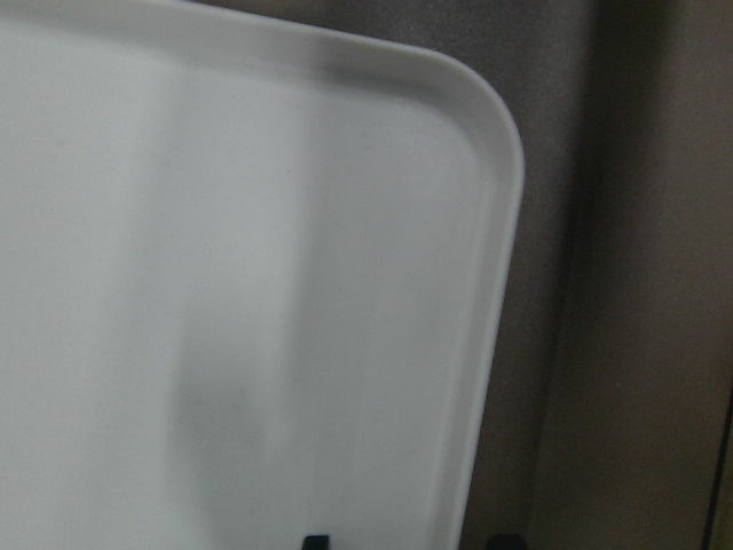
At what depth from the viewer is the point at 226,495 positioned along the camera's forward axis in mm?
154

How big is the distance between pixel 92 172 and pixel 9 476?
0.304ft

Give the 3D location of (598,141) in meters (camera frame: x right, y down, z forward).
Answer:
(0.070, -0.040, 0.160)

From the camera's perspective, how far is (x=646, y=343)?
0.505ft

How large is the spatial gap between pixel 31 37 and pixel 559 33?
164 millimetres

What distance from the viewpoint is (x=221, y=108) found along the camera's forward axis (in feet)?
0.53

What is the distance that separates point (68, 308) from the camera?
0.16 meters

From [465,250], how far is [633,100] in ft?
0.23

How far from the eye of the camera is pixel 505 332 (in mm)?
154

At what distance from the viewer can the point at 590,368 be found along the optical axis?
153mm

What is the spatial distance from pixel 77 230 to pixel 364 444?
10.7cm

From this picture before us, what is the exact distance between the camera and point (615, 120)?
6.33 inches

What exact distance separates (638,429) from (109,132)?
7.06 inches

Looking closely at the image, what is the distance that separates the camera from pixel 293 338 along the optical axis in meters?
0.16

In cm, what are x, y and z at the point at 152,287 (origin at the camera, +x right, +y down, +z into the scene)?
(-6.4, 0.4, 15.8)

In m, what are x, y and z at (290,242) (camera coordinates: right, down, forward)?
(-0.023, -0.009, 0.158)

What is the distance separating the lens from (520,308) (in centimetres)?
15.5

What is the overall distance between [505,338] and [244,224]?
0.08 m
